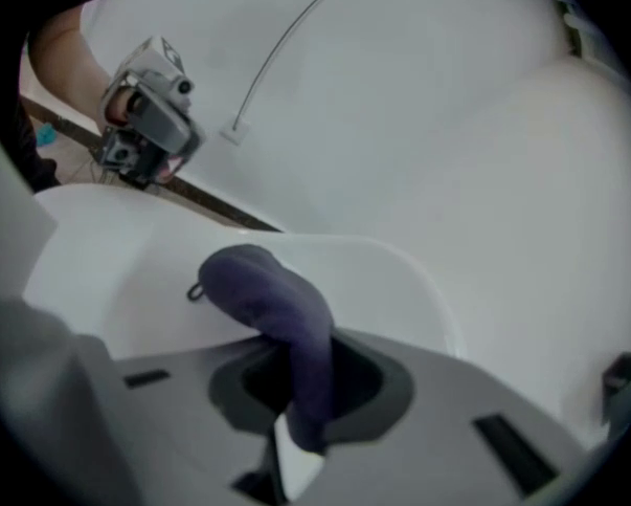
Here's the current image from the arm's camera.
<question>Depth reading at the spot at pixel x=362, y=155?
a) 0.364 m
b) 1.829 m
c) 1.068 m
d) 0.623 m</question>
<answer>d</answer>
<question>Answer this for the image: the spot at pixel x=319, y=378 closer to the camera than the spot at pixel x=247, y=128?
a) No
b) Yes</question>
<answer>b</answer>
<question>What is the true 3D distance from the spot at pixel x=211, y=191 to the cloth at pixel x=279, y=308?
a) 0.748 m
b) 1.086 m</question>
<answer>a</answer>
<question>What is the true 3D distance from the spot at pixel x=247, y=128 to the spot at pixel x=282, y=299?
a) 0.202 m
b) 0.366 m
c) 0.112 m
d) 0.660 m</question>
<answer>d</answer>
<question>I'd like to know which is nearer the camera: the cloth at pixel x=279, y=308 or the spot at pixel x=211, y=191.
a) the cloth at pixel x=279, y=308
b) the spot at pixel x=211, y=191</question>
<answer>a</answer>
<question>Does the spot at pixel x=282, y=299 appear deeper in the image than the spot at pixel x=330, y=215?
a) No
b) Yes</question>
<answer>a</answer>
<question>Checking: how far is the spot at pixel x=330, y=343 from my camera right now?
a) 0.194 m
b) 0.089 m</question>
<answer>b</answer>
